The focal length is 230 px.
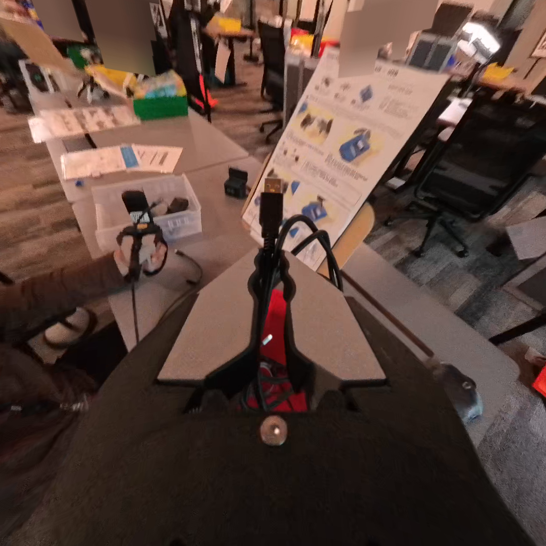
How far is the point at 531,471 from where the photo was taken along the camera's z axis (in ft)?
3.473

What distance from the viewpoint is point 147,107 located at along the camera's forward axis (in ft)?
3.993

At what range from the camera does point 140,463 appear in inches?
1.76

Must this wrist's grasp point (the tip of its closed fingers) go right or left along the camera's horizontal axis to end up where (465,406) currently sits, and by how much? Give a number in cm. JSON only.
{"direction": "right", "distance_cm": 41.4}

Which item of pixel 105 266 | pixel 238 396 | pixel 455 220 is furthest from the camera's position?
pixel 455 220

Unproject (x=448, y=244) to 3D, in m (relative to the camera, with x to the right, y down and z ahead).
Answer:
(1.530, -0.251, 1.993)

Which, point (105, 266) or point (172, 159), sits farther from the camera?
point (172, 159)

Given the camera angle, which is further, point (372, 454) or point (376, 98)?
point (376, 98)

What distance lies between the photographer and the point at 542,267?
1.896 ft

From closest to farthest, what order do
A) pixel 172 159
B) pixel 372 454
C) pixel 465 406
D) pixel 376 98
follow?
1. pixel 372 454
2. pixel 376 98
3. pixel 465 406
4. pixel 172 159

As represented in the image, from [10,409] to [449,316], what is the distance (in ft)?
3.290

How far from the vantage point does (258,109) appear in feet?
11.716

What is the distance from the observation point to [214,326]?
80 mm

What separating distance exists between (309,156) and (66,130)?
1297 mm

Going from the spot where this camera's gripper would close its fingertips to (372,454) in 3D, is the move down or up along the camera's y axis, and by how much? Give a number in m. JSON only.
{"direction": "down", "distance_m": 0.051}

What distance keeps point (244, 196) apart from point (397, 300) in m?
0.648

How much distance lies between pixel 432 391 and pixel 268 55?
3225 millimetres

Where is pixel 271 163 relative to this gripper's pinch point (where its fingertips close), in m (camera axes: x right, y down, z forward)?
(-0.004, -0.275, 0.454)

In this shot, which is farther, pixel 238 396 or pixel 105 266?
pixel 105 266

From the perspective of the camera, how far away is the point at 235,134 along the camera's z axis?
298.3 centimetres

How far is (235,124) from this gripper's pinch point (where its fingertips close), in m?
3.681

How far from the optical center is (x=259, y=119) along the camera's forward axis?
3.339 metres

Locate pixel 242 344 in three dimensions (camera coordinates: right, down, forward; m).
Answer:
(-0.010, 0.023, 0.074)

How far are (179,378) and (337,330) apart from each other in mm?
52

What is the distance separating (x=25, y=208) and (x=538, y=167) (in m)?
3.622

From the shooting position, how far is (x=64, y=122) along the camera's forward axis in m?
1.165

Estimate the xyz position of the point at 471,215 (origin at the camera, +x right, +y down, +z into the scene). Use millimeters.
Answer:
(1373, -395, 1588)
